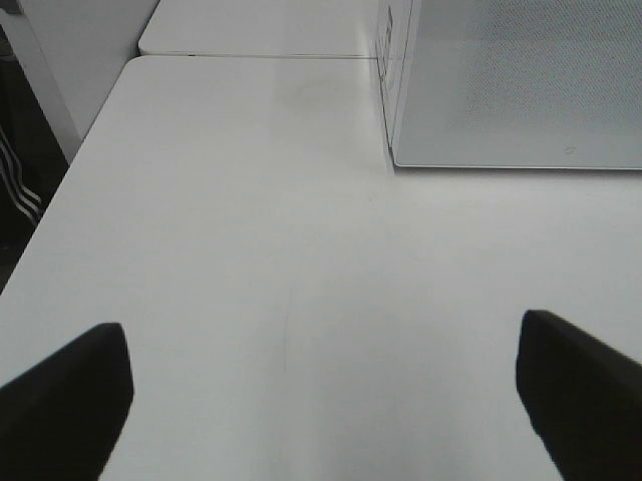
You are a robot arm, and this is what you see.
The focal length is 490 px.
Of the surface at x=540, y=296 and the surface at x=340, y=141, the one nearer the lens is the surface at x=540, y=296.
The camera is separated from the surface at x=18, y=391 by 88mm.
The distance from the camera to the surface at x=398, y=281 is 427mm.
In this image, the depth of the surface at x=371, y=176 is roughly 515mm.
